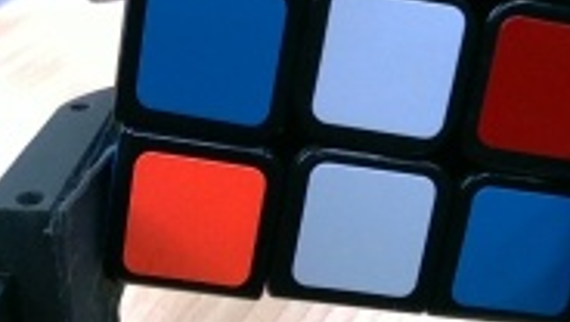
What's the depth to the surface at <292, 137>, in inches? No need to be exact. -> 3 inches
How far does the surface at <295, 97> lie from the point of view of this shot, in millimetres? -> 84 millimetres
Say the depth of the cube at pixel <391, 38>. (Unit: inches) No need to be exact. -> 3 inches
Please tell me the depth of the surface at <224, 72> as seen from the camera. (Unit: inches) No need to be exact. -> 3 inches
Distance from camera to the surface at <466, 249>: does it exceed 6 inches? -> Nope
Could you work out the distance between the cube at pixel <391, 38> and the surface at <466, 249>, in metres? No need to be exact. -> 0.03 metres
